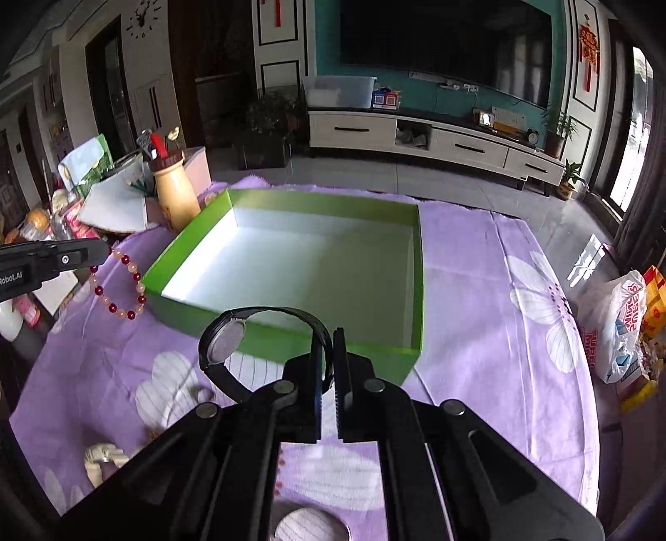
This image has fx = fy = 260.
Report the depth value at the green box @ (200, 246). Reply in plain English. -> It's about 12.4 inches away.
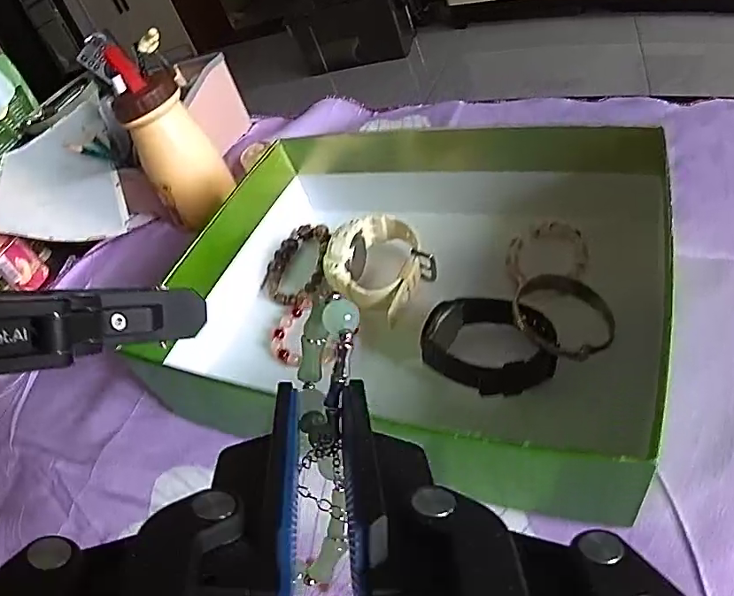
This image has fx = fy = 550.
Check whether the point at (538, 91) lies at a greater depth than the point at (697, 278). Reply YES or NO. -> YES
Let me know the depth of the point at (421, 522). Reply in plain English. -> That's 3.1 inches.
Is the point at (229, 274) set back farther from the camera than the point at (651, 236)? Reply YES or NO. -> YES
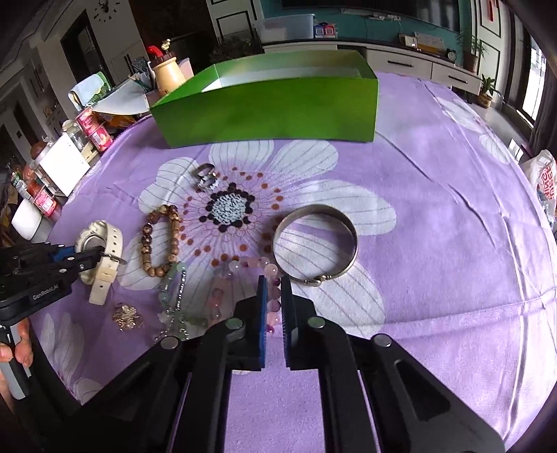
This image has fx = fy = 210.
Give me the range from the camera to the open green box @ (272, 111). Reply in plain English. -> The depth is 7.9 inches.
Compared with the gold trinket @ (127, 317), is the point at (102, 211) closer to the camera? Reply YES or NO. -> NO
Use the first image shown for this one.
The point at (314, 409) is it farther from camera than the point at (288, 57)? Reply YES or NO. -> NO
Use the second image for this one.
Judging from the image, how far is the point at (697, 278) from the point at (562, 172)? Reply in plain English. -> The distance is about 4.2 inches.
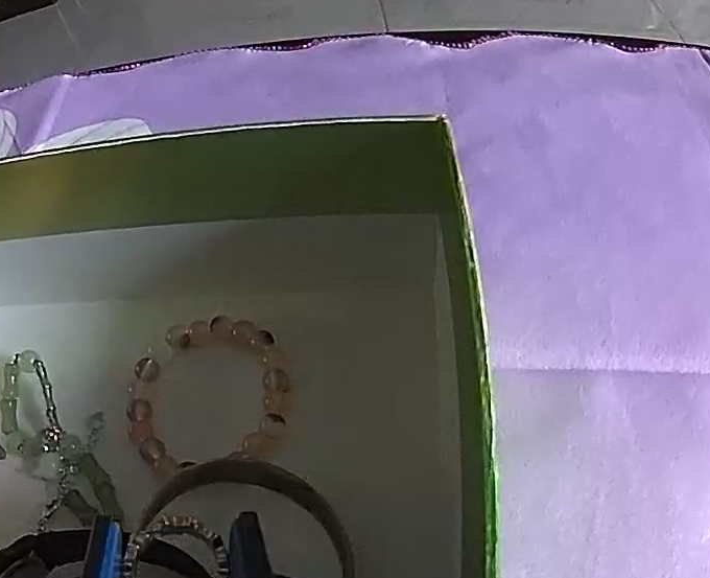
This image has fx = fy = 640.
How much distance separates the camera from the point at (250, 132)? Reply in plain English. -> 6.5 inches.
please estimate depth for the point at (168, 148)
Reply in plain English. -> 6.6 inches or so.
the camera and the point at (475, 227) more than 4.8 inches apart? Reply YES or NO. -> YES
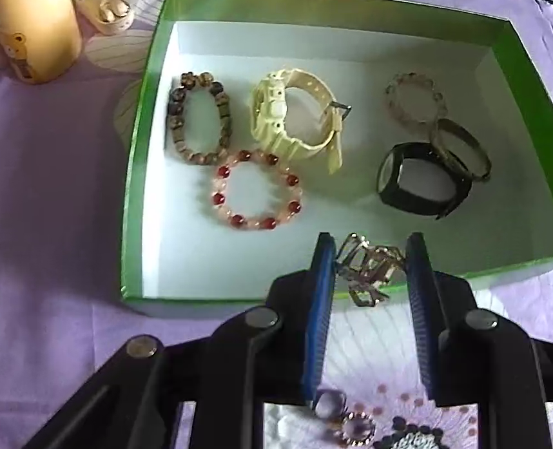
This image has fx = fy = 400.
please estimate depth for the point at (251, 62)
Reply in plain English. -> 11.7 inches, roughly.
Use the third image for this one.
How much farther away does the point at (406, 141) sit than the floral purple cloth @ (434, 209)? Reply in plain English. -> Just about 2.2 inches.
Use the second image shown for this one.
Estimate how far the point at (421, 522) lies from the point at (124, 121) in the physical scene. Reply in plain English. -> It comes to 17.1 inches.
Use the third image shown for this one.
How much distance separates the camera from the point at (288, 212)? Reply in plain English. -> Around 6.7 inches.
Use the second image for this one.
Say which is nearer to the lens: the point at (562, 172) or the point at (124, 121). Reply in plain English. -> The point at (562, 172) sits closer.
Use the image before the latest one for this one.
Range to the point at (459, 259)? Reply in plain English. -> It's 5.7 inches away.
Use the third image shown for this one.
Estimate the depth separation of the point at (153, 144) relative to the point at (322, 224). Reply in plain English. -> The point at (153, 144) sits 5.7 inches further back.
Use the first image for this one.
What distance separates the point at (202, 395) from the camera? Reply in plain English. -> It's about 8.1 inches away.
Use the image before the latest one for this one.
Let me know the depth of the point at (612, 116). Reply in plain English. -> Its depth is about 11.0 inches.
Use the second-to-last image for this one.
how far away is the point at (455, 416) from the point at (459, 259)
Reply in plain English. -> About 2.3 inches.
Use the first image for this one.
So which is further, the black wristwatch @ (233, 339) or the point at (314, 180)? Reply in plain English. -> My answer is the point at (314, 180).
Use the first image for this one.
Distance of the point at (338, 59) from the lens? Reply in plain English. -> Its depth is about 55.9 inches.
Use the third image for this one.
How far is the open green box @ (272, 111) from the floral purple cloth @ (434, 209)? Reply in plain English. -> Around 7.2 inches.
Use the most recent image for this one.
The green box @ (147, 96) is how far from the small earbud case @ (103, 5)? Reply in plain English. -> Roughly 6.4 inches in a straight line.
